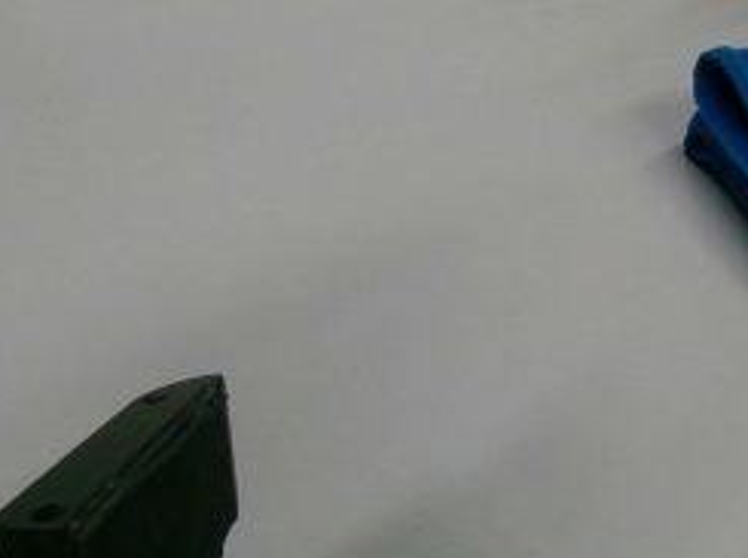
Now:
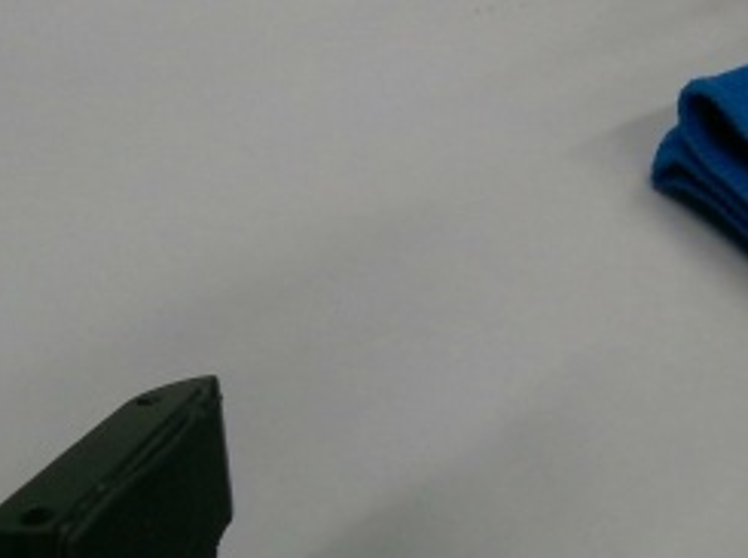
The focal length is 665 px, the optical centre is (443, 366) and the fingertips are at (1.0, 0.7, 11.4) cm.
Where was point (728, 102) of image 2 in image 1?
[742, 73]
